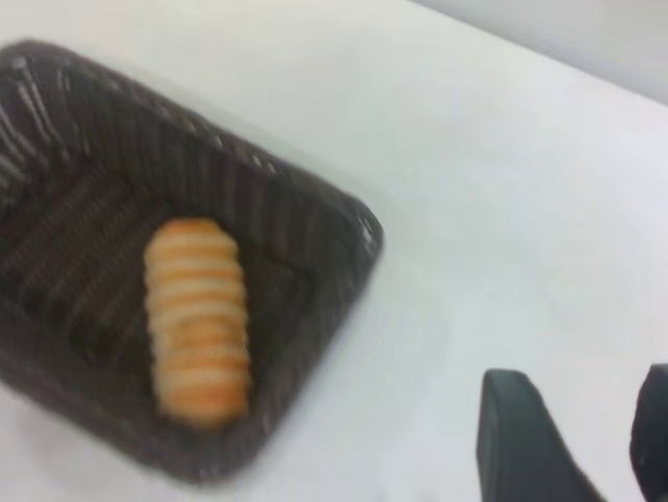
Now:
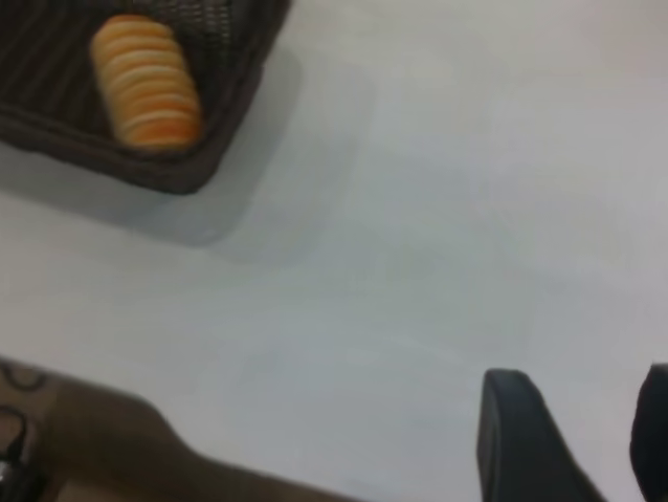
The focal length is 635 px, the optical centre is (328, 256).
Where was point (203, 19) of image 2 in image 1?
[272, 231]
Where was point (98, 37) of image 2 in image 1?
[154, 248]
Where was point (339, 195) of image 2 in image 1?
[386, 462]
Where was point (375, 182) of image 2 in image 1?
[428, 453]
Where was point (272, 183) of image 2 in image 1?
[314, 434]
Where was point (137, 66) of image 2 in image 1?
[189, 303]
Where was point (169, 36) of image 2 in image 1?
[232, 254]
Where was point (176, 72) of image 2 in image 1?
[230, 312]
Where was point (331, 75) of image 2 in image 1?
[400, 301]
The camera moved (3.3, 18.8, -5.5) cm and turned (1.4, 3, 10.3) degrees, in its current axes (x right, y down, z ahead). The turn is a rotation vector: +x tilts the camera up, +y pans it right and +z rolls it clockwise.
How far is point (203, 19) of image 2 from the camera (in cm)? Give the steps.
Match in image 1: (272, 231)
Lens distortion: small
With the camera's turn undone = (272, 231) rotated by (-1.4, -3, -10.3) degrees = (236, 260)
Disparity in y = 260 - 19 = 241 px
Pixels from centre = 260 - 256 = 4 px
Depth = (focal length * move down - pixels from centre * move ahead) / disparity = (635 * 18.8 - 4 * (-5.5)) / 241 = (11938 - (-22)) / 241 = 11960 / 241 = 49.6 cm
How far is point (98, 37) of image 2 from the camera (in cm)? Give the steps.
Match in image 1: (154, 248)
Lens distortion: small
With the camera's turn undone = (154, 248) rotated by (-1.4, -3, -10.3) degrees = (121, 298)
Disparity in y = 298 - 37 = 261 px
Pixels from centre = 298 - 256 = 42 px
Depth = (focal length * move down - pixels from centre * move ahead) / disparity = (635 * 18.8 - 42 * (-5.5)) / 261 = (11938 - (-231)) / 261 = 12169 / 261 = 46.6 cm
